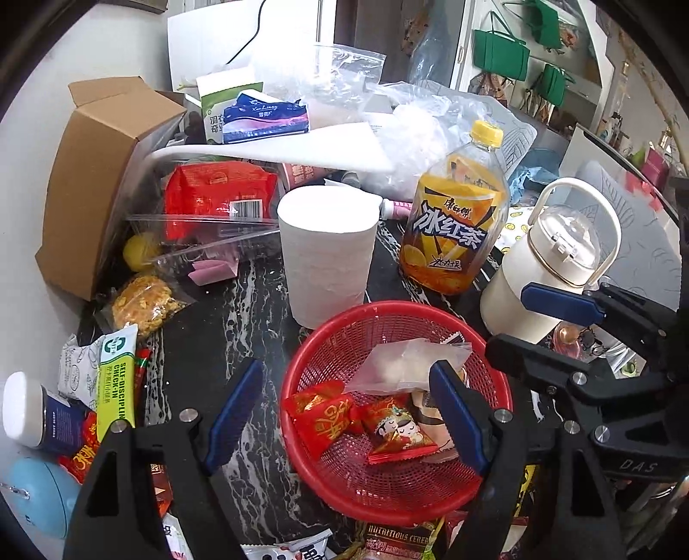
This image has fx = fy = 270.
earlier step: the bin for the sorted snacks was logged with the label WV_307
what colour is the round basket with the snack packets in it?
the basket is red.
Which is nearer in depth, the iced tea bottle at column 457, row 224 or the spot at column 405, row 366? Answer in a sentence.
Between the iced tea bottle at column 457, row 224 and the spot at column 405, row 366, the lens is nearest to the spot at column 405, row 366.
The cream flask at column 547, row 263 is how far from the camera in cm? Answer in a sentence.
Relative to the camera, the cream flask at column 547, row 263 sits at a depth of 17.9 centimeters.
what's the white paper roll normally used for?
it's normally used for wiping up spills and cleaning things.
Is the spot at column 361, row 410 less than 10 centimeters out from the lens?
nope
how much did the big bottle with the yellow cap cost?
i can't tell what it cost from a photo.
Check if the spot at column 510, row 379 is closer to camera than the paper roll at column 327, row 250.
nope
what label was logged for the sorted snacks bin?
the label logged for that bin was WV_307.
